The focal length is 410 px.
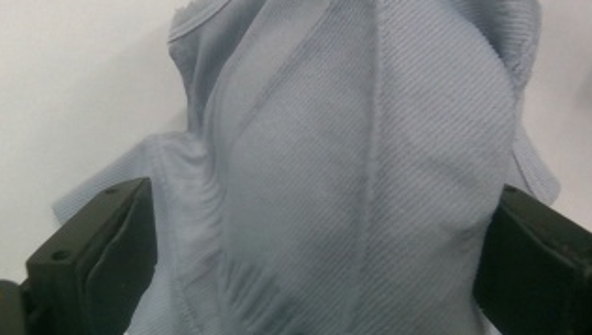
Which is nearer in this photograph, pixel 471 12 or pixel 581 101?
pixel 471 12

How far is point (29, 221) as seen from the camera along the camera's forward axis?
0.172m

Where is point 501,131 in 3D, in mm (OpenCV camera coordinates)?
(38, -7, 78)

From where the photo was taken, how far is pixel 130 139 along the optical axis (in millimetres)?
201

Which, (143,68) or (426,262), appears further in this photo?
(143,68)

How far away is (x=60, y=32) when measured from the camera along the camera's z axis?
218 millimetres

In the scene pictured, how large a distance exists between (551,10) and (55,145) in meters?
0.368

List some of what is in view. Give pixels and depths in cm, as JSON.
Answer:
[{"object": "cloth", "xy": [355, 139], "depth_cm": 7.3}]

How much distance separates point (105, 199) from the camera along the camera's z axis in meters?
0.082

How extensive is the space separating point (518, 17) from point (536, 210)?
3.9 centimetres

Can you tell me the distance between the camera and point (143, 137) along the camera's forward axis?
0.203 meters

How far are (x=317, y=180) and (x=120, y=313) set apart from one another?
46 millimetres

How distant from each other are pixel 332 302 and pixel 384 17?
52 mm

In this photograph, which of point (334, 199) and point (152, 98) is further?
point (152, 98)

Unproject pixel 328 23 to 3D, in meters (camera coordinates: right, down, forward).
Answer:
(0.006, -0.028, 0.080)

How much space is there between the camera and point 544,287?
2.84 inches

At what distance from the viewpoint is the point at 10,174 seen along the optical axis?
178 mm

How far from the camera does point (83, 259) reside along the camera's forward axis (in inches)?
2.53
